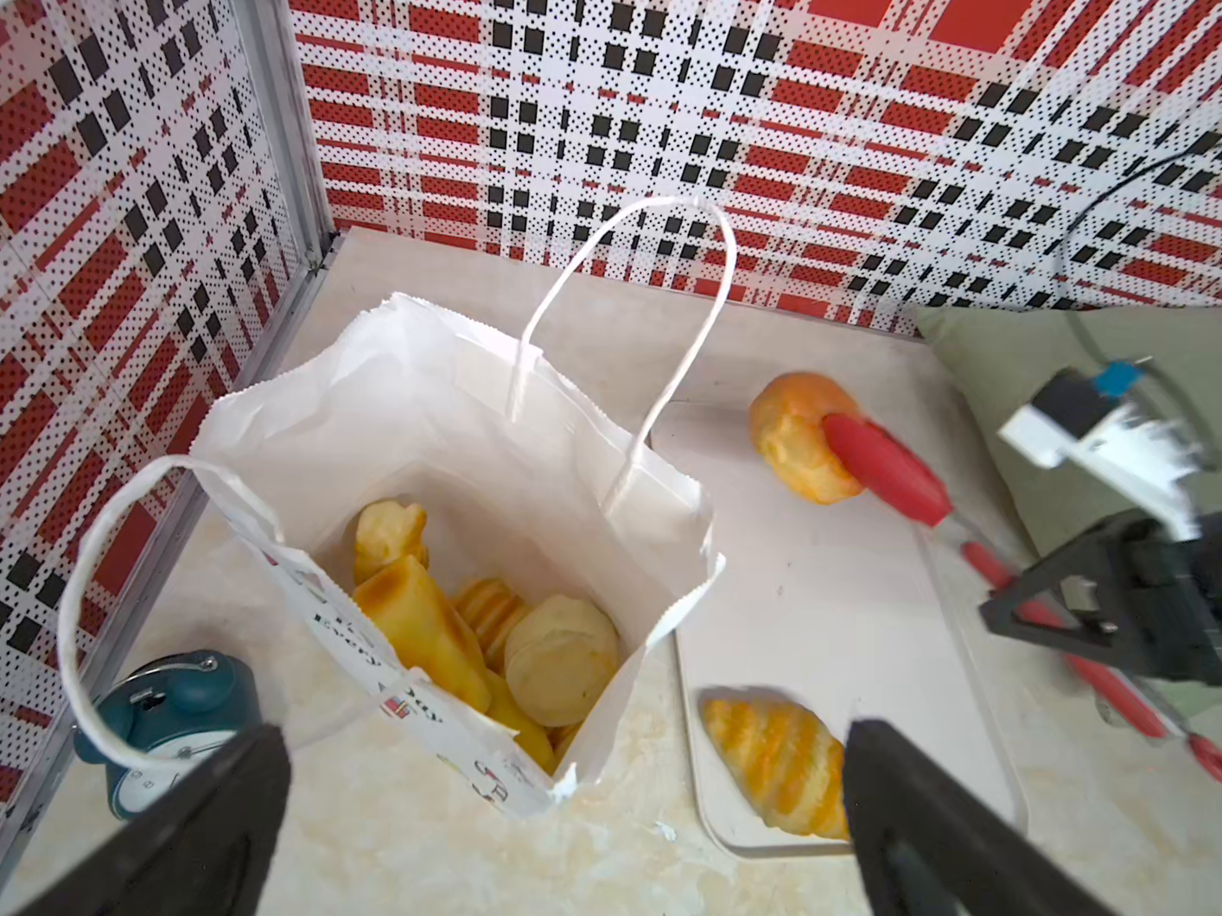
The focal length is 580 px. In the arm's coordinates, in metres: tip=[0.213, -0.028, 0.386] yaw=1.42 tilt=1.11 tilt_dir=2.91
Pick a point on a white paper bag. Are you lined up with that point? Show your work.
White paper bag: at (561, 509)
Spot straight below the gripper: (478, 852)
Error right in the picture ≈ 0.034 m
Error up in the picture ≈ 0.163 m
Picture right, in the arm's axes = (cos(yaw), sin(yaw)) = (cos(1.42), sin(1.42)) = (0.150, 0.989)
Picture up, in the arm's axes = (-sin(yaw), cos(yaw)) = (-0.989, 0.150)
Move = error right × picture right + error up × picture up = 0.034 × (0.150, 0.989) + 0.163 × (-0.989, 0.150) = (-0.156, 0.058) m
Target = tip + move = (0.213, -0.028) + (-0.156, 0.058) = (0.057, 0.030) m
Length of the move = √((-0.156)² + 0.058²) = 0.166 m
Lined up (within 0.02 m)? 0.166 ≥ 0.02, so no
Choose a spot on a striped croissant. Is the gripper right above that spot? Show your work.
Striped croissant: at (779, 750)
Spot straight below the gripper: (478, 852)
Error right in the picture ≈ 0.209 m
Error up in the picture ≈ 0.055 m
Picture right, in the arm's axes = (cos(yaw), sin(yaw)) = (cos(1.42), sin(1.42)) = (0.150, 0.989)
Picture up, in the arm's axes = (-sin(yaw), cos(yaw)) = (-0.989, 0.150)
Move = error right × picture right + error up × picture up = 0.209 × (0.150, 0.989) + 0.055 × (-0.989, 0.150) = (-0.023, 0.215) m
Target = tip + move = (0.213, -0.028) + (-0.023, 0.215) = (0.190, 0.187) m
Length of the move = √((-0.023)² + 0.215²) = 0.216 m
Lined up (within 0.02 m)? 0.216 ≥ 0.02, so no
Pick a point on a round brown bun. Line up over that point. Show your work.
Round brown bun: at (791, 409)
Spot straight below the gripper: (478, 852)
Error right in the picture ≈ 0.191 m
Error up in the picture ≈ 0.230 m
Picture right, in the arm's axes = (cos(yaw), sin(yaw)) = (cos(1.42), sin(1.42)) = (0.150, 0.989)
Picture up, in the arm's axes = (-sin(yaw), cos(yaw)) = (-0.989, 0.150)
Move = error right × picture right + error up × picture up = 0.191 × (0.150, 0.989) + 0.230 × (-0.989, 0.150) = (-0.199, 0.223) m
Target = tip + move = (0.213, -0.028) + (-0.199, 0.223) = (0.014, 0.195) m
Length of the move = √((-0.199)² + 0.223²) = 0.299 m
Already lined up (within 0.02 m)? 0.299 ≥ 0.02, so no
